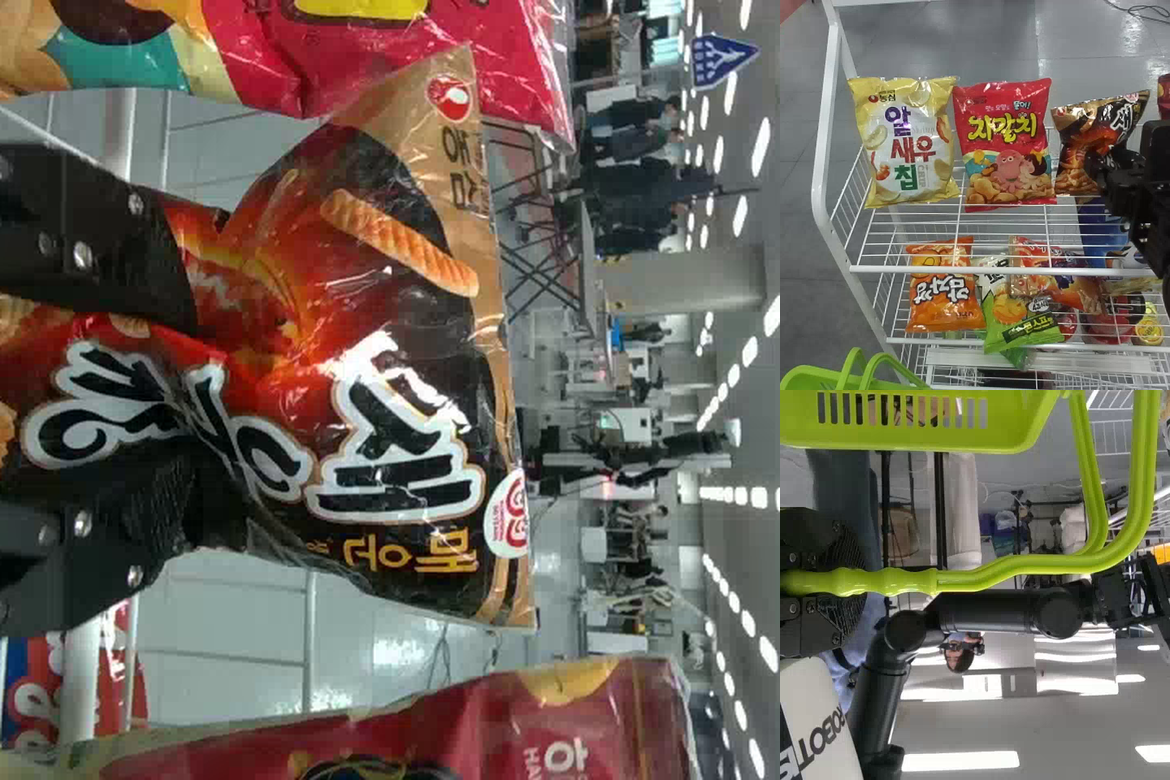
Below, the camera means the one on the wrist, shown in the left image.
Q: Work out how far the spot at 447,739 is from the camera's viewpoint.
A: 16 cm.
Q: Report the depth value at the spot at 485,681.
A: 16 cm.
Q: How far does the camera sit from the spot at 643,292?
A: 560 cm.
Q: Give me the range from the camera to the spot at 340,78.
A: 21 cm.
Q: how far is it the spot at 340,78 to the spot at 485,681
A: 19 cm.
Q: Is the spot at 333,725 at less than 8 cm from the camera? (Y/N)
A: N.
